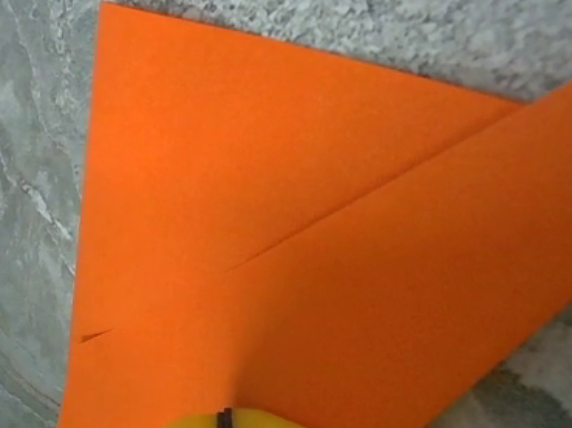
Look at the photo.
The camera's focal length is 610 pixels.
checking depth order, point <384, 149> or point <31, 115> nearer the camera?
point <384, 149>

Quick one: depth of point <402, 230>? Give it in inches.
2.9

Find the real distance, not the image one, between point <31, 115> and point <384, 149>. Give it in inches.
2.9

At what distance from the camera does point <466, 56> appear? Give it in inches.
2.6

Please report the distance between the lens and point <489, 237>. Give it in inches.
2.7

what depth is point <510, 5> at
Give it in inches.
2.5

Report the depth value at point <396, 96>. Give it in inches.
2.8

